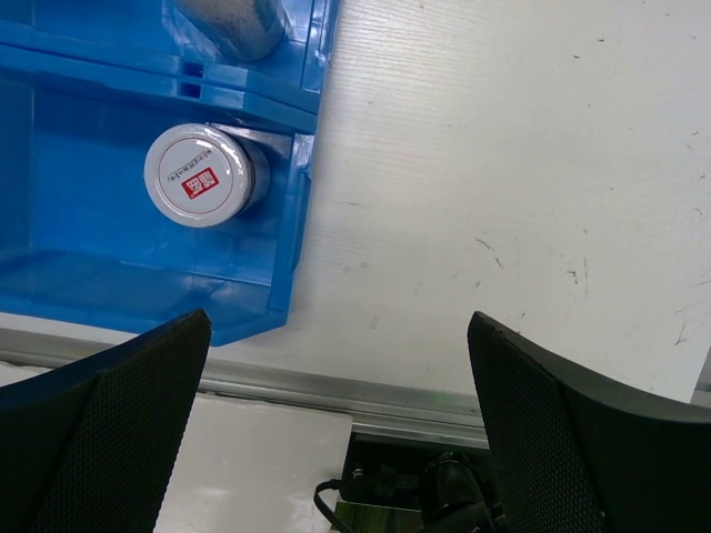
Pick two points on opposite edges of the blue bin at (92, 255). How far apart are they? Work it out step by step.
Physical size ≈ 15.3 cm
Edges: (122, 329), (162, 69)
Size in the image = sqrt((162 - 122)^2 + (329 - 69)^2) = 263 px
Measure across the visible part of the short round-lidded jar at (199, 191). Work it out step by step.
Physical size ≈ 5.9 cm
Edges: (187, 225), (221, 132)
Size in the image = sqrt((221 - 187)^2 + (225 - 132)^2) = 99 px
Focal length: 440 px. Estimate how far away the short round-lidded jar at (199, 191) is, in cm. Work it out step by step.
Distance = focal length * physical size / size in the image = 440 * 5.9 / 99 = 26.2 cm
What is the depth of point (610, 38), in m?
0.33
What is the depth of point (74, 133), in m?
0.34
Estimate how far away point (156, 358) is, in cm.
11.0
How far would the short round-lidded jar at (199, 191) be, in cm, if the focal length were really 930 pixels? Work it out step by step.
Distance = focal length * physical size / size in the image = 930 * 5.9 / 99 = 55.4 cm
